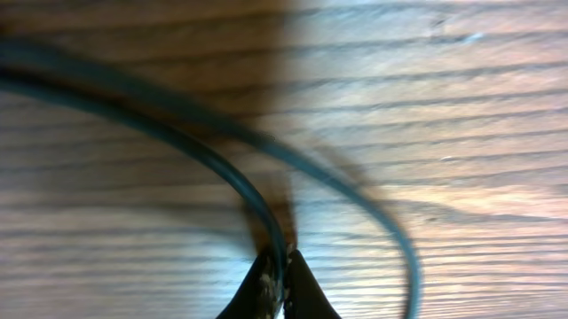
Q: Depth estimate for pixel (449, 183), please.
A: approximately 9.3cm
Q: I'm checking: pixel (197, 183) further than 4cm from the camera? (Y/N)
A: Y
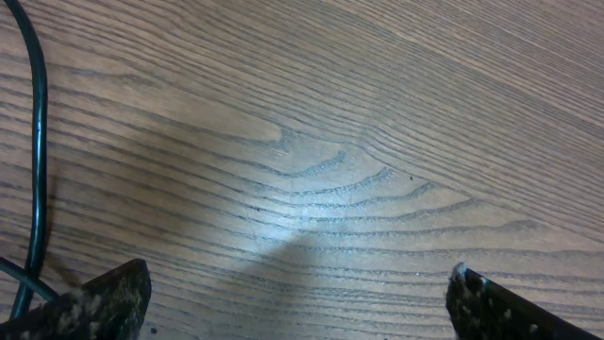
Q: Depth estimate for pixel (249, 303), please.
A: approximately 15.9cm
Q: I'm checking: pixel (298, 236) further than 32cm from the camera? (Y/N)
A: N
